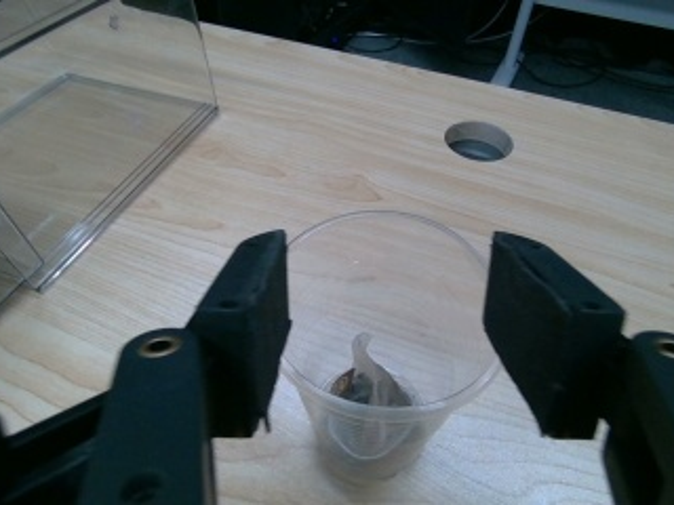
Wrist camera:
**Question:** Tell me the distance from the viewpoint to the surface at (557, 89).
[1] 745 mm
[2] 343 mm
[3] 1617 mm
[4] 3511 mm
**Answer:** [3] 1617 mm

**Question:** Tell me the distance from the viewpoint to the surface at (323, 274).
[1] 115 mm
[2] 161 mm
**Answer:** [2] 161 mm

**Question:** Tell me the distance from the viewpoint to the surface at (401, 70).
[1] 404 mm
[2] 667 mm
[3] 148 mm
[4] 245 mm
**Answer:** [1] 404 mm

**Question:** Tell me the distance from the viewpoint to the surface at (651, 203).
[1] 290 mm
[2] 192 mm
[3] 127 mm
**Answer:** [1] 290 mm

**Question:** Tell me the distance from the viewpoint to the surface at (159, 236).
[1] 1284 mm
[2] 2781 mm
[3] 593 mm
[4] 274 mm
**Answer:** [4] 274 mm

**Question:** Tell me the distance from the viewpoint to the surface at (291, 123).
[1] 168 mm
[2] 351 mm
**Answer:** [2] 351 mm

